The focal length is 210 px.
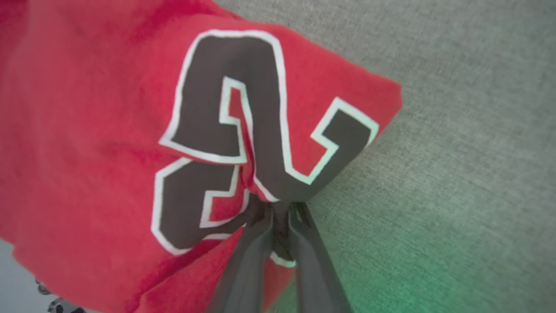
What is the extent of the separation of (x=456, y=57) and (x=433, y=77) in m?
0.011

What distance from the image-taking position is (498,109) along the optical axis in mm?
72

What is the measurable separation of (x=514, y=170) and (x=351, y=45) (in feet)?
0.246

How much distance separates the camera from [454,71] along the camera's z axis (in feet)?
0.251

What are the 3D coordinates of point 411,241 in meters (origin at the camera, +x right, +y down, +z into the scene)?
(0.050, 0.026, 0.078)

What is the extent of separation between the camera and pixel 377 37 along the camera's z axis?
0.085 m

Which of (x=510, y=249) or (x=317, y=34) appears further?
(x=317, y=34)

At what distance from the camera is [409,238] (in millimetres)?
78

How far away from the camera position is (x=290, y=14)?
0.097 metres

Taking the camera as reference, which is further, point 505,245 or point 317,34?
point 317,34

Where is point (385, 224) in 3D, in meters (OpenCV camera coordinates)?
(0.041, 0.020, 0.081)

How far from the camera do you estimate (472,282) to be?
72 millimetres

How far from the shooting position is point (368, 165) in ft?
0.273

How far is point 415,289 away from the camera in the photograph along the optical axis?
7.7 cm

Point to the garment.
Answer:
(109,130)
